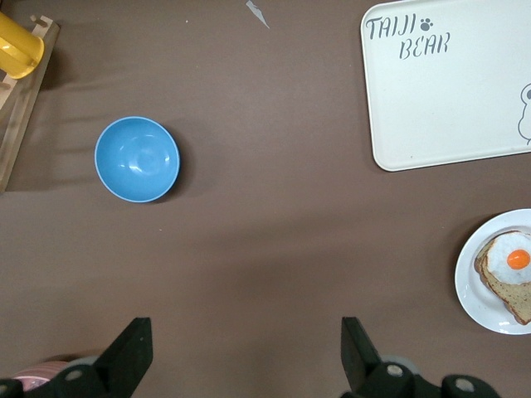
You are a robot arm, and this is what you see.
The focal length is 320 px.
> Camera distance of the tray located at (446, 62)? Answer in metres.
0.517 m.
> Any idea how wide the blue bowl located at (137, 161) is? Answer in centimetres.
13.6 cm.
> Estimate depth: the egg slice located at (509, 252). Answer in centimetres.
52.3 cm.
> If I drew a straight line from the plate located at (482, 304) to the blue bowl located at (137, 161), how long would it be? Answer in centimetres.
64.9 cm.
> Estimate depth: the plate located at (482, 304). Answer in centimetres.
55.6 cm.
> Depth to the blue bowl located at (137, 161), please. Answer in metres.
0.552 m.
